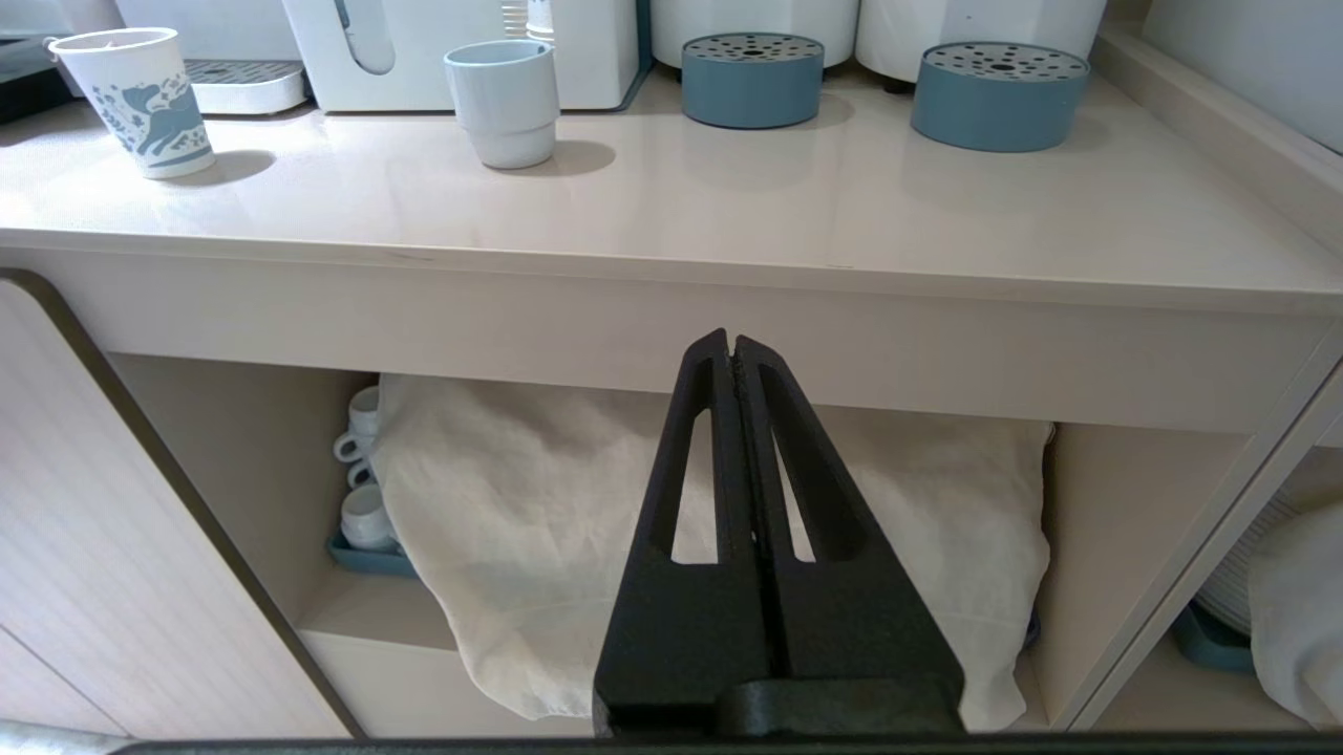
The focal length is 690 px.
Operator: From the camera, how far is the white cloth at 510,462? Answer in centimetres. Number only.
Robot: 74.5
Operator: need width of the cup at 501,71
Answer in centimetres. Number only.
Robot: 7.3
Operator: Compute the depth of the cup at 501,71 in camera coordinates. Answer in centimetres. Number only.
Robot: 46.7
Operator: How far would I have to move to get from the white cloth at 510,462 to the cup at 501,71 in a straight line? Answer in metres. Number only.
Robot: 0.412
